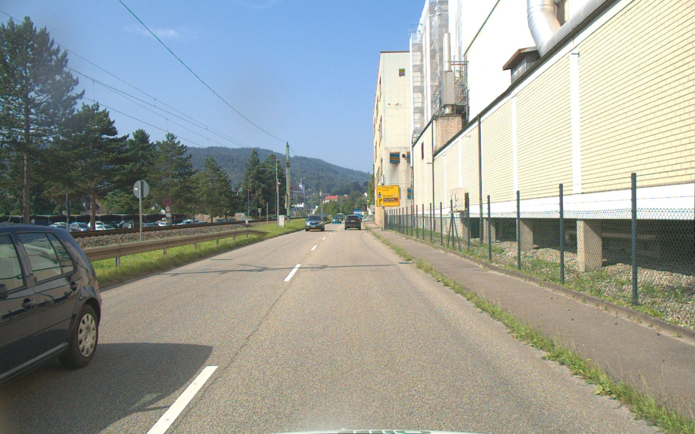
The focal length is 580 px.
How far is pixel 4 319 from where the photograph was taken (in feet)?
14.1

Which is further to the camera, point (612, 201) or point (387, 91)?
point (387, 91)

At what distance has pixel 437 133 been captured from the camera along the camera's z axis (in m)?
37.3

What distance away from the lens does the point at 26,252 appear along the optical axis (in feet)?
19.1

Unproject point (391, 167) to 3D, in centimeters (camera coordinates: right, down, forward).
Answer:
(419, -471, 6321)

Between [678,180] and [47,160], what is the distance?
47.0 m

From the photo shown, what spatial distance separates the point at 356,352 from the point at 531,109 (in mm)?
11419

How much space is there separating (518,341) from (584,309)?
217 centimetres

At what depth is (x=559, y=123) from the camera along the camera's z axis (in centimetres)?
1366

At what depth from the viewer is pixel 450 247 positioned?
72.6ft

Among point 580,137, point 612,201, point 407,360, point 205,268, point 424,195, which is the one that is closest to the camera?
point 407,360

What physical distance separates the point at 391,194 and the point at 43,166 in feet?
101

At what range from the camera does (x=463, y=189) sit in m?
25.5

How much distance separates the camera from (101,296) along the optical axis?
6.18 meters

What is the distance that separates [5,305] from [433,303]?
23.7ft

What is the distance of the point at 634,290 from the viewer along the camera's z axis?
9639mm

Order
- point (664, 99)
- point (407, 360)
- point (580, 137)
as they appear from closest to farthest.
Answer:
point (407, 360) < point (664, 99) < point (580, 137)

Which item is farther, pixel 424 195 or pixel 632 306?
pixel 424 195

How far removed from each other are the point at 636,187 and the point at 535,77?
629 centimetres

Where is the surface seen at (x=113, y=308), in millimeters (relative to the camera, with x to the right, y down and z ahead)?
(-2691, 1020, 6574)

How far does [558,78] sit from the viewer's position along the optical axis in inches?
543

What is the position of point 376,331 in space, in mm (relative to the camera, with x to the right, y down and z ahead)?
(315, 1527, 7941)

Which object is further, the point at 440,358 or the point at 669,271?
the point at 669,271
